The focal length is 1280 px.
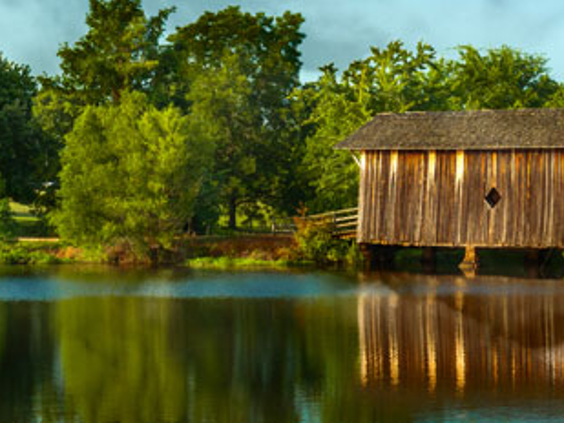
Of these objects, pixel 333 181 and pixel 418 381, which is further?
pixel 333 181

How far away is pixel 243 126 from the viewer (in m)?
54.6

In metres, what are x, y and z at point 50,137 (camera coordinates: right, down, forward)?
(-9.94, -3.22, 57.82)

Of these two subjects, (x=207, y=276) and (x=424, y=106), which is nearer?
(x=207, y=276)

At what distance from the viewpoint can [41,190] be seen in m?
59.0

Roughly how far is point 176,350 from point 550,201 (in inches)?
903

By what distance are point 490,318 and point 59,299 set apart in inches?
395

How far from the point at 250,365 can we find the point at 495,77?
43.0 meters

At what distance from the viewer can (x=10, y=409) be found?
1427 centimetres

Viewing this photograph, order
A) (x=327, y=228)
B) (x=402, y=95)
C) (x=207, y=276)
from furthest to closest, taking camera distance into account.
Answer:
(x=402, y=95) > (x=327, y=228) > (x=207, y=276)

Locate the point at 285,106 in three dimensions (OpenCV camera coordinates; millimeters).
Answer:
(187, -4640, 57093)

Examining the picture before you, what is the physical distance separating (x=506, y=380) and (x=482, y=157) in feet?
85.1

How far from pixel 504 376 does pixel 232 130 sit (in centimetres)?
3958

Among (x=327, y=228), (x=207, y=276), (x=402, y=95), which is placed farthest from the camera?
(x=402, y=95)

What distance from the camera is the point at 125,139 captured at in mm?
43867

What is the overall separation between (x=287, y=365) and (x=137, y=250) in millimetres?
26845

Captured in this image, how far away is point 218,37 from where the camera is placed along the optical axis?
61243 mm

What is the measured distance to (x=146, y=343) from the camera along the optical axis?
19720 mm

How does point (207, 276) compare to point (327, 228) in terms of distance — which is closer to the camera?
point (207, 276)

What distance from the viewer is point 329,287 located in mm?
31841

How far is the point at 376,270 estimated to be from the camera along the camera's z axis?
39.7 m

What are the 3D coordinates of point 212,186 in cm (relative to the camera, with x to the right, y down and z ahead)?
(-248, -90, 4772)

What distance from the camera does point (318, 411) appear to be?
44.1 ft
